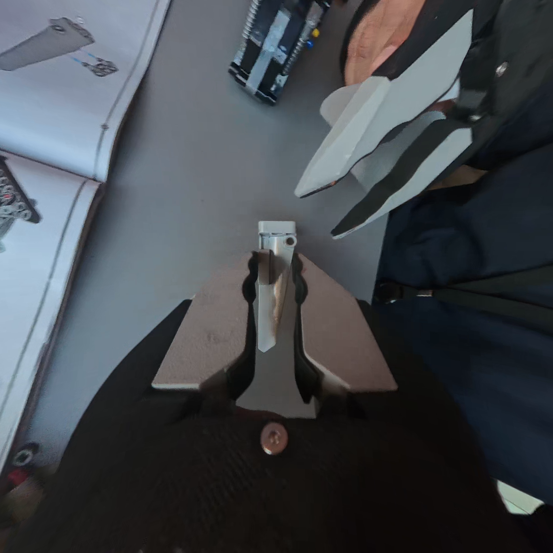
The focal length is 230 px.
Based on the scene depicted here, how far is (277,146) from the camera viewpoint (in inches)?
7.98

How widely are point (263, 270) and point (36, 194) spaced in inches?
4.88

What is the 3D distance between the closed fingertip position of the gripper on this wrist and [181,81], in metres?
0.147

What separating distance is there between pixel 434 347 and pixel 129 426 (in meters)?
0.292

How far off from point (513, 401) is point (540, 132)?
0.290 m

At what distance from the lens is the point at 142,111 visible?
158mm

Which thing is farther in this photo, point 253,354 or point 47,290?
point 47,290

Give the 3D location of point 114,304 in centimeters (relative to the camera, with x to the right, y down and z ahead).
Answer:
(-10.2, 1.8, 14.6)

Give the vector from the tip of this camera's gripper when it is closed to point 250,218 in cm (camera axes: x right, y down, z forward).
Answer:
(-2.1, -3.2, 3.6)

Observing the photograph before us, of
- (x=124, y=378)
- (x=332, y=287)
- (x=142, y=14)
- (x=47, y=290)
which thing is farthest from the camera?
(x=142, y=14)

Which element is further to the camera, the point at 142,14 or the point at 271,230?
the point at 142,14

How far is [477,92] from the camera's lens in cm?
13.0

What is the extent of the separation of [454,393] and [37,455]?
0.334 metres

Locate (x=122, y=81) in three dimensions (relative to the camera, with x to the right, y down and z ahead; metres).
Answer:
(-0.098, -0.125, 0.148)

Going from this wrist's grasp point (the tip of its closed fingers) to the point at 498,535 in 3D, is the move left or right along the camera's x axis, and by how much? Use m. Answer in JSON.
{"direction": "right", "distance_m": 0.039}

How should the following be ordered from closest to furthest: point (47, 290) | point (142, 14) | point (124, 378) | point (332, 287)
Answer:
point (124, 378) < point (332, 287) < point (47, 290) < point (142, 14)

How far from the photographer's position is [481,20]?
0.101 m

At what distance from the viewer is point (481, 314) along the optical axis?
237 mm

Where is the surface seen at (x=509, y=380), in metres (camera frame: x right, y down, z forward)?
(0.213, 0.095, 0.212)

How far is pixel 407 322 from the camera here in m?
0.277

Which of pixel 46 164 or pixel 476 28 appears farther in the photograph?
pixel 46 164

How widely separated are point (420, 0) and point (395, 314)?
264 millimetres

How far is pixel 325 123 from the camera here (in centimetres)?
22.7

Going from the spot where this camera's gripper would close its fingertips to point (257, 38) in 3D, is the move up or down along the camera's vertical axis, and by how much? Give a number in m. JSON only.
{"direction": "up", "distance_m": 0.133}

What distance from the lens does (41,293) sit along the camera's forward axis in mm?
124

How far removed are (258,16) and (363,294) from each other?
0.224 m

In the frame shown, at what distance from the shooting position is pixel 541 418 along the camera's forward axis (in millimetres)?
196
